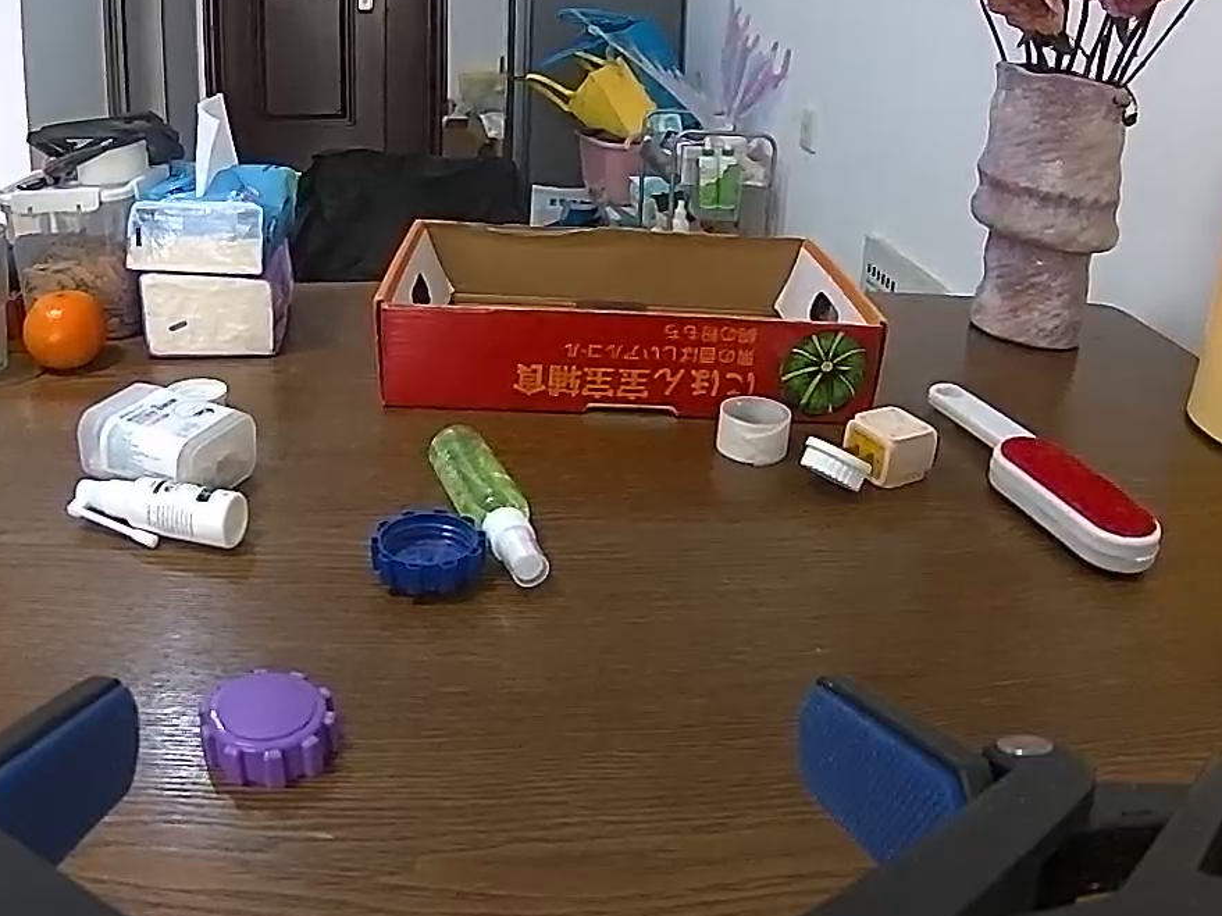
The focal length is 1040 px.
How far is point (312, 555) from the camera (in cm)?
50.9
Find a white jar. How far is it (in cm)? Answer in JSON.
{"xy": [166, 435], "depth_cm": 53.5}
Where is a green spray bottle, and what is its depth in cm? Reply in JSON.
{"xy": [485, 484], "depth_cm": 52.2}
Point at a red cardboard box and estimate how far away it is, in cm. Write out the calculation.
Location: (624, 366)
Edge pixels: (371, 312), (886, 337)
Size in pixels = sqrt((886 - 371)^2 + (337 - 312)^2) = 516 px
True size ≈ 32.8 cm
Distance = focal length * true size / size in pixels = 1040 * 32.8 / 516 = 66.1 cm
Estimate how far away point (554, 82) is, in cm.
296.8
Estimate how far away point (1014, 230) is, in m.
0.78
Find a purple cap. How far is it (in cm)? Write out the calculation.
Location: (270, 727)
Edge pixels: (200, 730), (341, 730)
Size in pixels = 341 - 200 = 141 px
True size ≈ 5.3 cm
Distance = focal length * true size / size in pixels = 1040 * 5.3 / 141 = 39.1 cm
